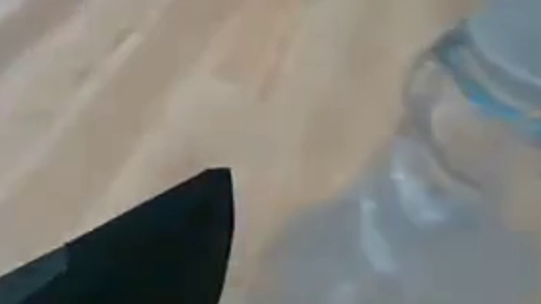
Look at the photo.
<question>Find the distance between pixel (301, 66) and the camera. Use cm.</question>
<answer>approximately 43.7 centimeters</answer>
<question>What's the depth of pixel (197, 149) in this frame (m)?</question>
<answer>approximately 0.383 meters</answer>
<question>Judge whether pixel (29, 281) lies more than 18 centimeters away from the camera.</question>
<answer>no</answer>
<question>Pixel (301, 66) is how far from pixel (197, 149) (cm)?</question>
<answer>approximately 10.1 centimeters</answer>
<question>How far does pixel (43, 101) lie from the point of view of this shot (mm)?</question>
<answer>approximately 399 millimeters</answer>
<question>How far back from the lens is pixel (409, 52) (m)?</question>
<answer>approximately 0.455 meters</answer>
